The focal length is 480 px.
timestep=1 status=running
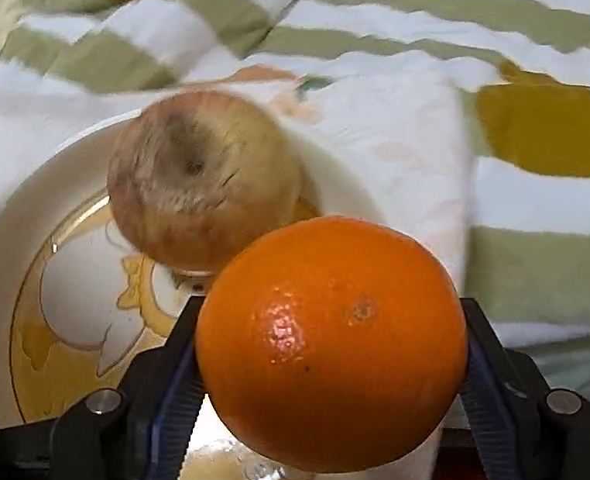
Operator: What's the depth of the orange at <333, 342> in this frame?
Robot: 8.4cm
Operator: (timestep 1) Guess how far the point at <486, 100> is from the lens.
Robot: 39.0cm
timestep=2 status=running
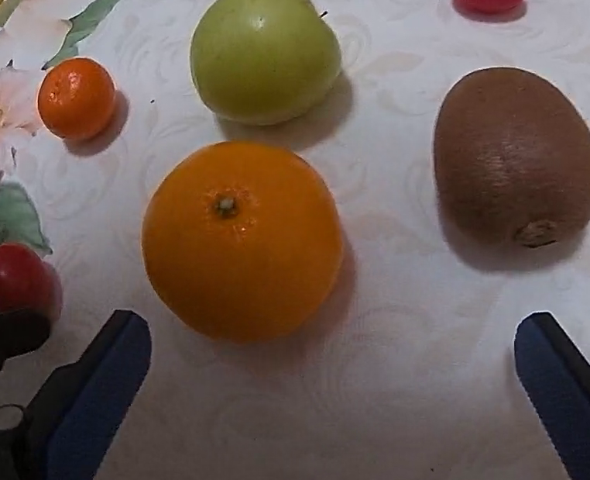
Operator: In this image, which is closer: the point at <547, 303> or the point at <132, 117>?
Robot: the point at <547, 303>
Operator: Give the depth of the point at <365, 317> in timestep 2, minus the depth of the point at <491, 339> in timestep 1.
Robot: 5.3cm
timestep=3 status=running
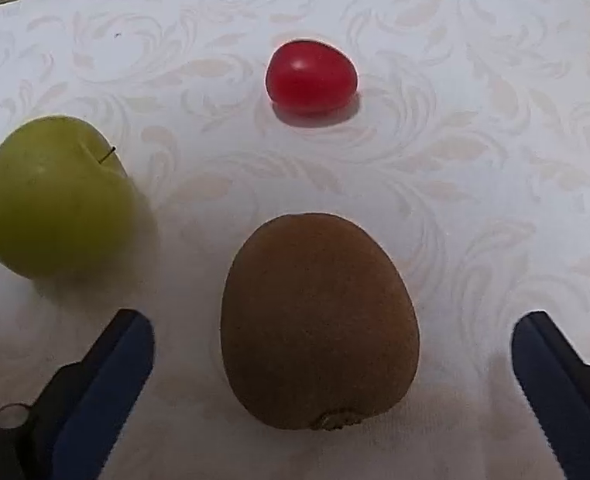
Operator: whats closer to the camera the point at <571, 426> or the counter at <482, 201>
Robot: the point at <571, 426>
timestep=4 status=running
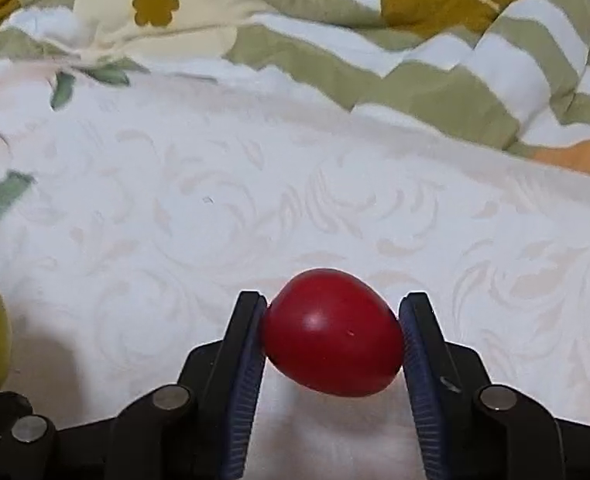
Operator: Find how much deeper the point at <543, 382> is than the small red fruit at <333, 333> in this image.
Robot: 5.8cm
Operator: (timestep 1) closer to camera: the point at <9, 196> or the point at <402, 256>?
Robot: the point at <402, 256>
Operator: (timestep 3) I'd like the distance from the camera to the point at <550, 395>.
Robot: 8.6cm
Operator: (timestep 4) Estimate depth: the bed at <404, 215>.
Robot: 20.5cm
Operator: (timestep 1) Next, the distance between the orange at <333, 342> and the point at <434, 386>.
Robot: 2.2cm
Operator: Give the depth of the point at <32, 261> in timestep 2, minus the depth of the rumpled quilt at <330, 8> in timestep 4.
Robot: -38.1cm
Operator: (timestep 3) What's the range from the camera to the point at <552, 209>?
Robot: 16.1cm
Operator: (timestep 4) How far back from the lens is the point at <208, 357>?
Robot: 9.8cm
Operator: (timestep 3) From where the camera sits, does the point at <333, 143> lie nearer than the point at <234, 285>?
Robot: no
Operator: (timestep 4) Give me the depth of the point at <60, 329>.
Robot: 19.1cm
